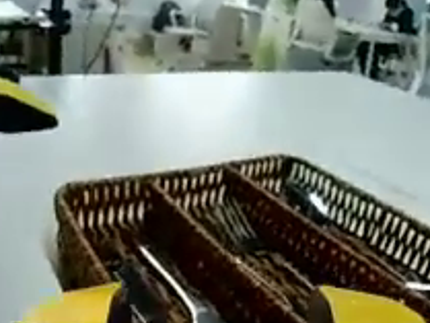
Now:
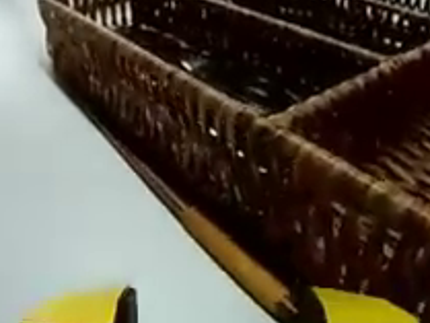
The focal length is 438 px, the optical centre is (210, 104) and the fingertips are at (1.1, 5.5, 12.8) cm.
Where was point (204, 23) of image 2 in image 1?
[213, 269]
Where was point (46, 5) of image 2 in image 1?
[61, 210]
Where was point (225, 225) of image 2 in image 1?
out of view
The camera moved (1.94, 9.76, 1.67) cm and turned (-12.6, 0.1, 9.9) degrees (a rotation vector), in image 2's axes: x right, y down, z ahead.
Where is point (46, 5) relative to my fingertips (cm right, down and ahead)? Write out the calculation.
In image 1: (61, 210)
Lens distortion: too large to triangulate
Depth ≈ 28.2 cm
Right of the camera ≈ -11.4 cm
Down from the camera ≈ -6.8 cm
Offset = (right, down, depth) − fingertips = (-11.4, -6.8, 28.2) − (1.1, 5.5, 12.8) = (-12.5, -12.3, 15.4) cm
Between the fingers? no
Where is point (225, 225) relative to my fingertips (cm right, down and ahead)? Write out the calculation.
In image 1: out of view, so can't triangulate
Depth ≈ 15.5 cm
Right of the camera = (x − centre x) × depth / focal length = (225 − 210) × 15.5 / 438 = 0.5 cm
Down from the camera = (y − centre y) × depth / focal length = (225 − 104) × 15.5 / 438 = 4.3 cm
Offset = (right, down, depth) − fingertips = (0.5, 4.3, 15.5) − (1.1, 5.5, 12.8) = (-0.6, -1.2, 2.7) cm
Between the fingers? no
